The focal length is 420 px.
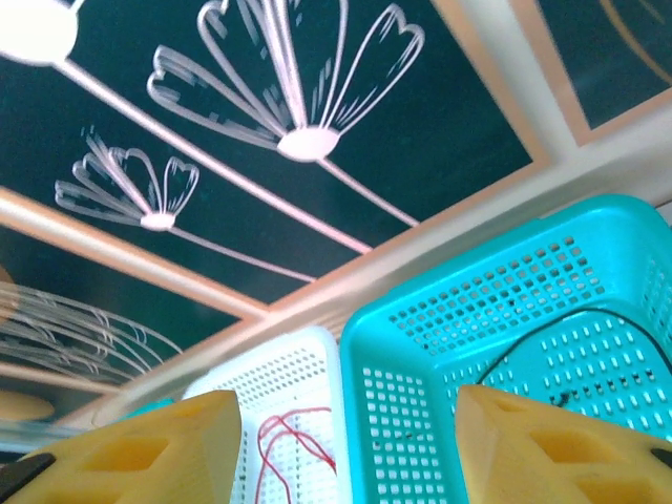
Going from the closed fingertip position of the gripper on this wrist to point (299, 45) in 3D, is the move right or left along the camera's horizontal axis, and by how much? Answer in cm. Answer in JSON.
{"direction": "left", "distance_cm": 2.3}

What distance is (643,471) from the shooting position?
5.7 centimetres

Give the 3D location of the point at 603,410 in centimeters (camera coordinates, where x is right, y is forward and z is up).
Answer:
(20.7, 31.7, -11.9)

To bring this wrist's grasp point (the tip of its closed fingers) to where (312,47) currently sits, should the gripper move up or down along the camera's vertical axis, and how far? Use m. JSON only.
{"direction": "up", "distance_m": 0.155}

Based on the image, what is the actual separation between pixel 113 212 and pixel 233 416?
11.86 inches

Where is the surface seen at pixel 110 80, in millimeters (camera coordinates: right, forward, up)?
(-134, 246, 105)

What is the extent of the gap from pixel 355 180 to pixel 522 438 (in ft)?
0.91

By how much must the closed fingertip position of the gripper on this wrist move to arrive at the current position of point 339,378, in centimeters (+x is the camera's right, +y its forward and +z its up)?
(0.2, 28.2, -7.6)

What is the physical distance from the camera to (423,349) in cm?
41.0

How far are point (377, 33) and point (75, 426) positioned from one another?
89.7 centimetres

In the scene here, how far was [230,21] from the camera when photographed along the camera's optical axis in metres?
0.22

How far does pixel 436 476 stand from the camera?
36.3 centimetres

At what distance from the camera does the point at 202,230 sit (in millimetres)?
362

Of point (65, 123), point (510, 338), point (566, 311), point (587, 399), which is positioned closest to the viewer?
point (65, 123)

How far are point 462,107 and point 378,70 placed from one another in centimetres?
6.6

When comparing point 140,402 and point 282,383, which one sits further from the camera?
point 140,402

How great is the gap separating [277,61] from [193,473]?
23.3cm

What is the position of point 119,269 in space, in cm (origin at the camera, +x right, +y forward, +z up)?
(-20.9, 39.8, -1.2)

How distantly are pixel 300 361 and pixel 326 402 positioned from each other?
0.07 m

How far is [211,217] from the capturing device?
35.0 cm

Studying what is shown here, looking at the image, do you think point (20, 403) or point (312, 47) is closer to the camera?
point (312, 47)

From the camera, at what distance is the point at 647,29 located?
244 millimetres

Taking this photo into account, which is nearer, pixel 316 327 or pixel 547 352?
pixel 547 352

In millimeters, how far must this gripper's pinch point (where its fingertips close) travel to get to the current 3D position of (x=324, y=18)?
212

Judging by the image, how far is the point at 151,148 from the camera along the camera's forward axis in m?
0.29

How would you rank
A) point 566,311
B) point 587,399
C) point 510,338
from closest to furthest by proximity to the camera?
point 587,399 → point 566,311 → point 510,338

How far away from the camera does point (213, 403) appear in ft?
0.27
